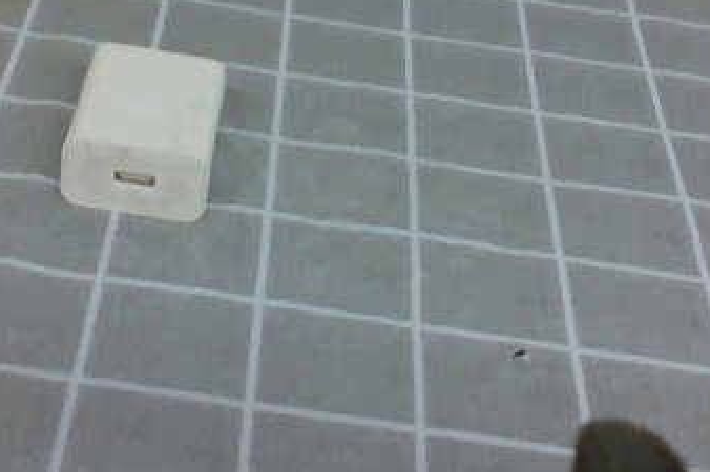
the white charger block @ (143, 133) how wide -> 4.5 cm
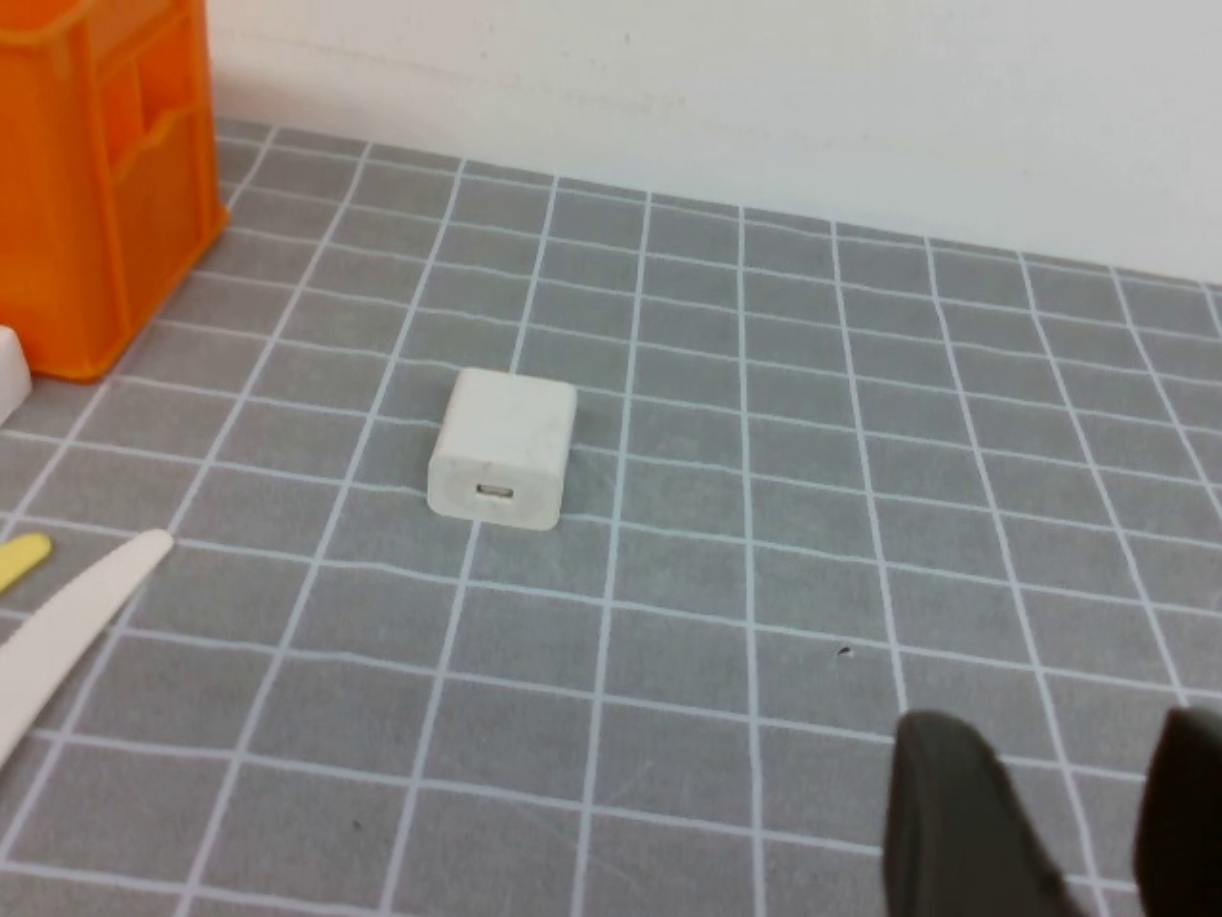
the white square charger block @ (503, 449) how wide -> 4.5 cm
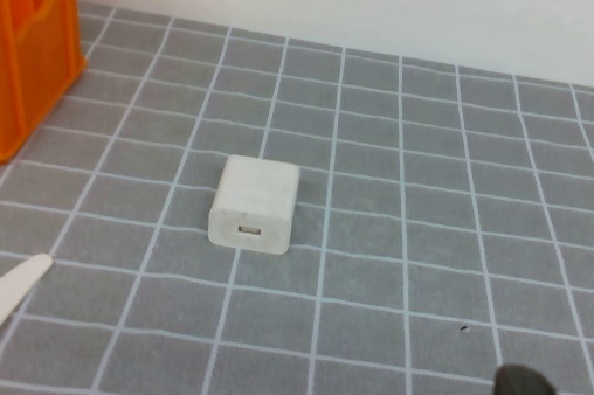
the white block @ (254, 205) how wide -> 4.5 cm
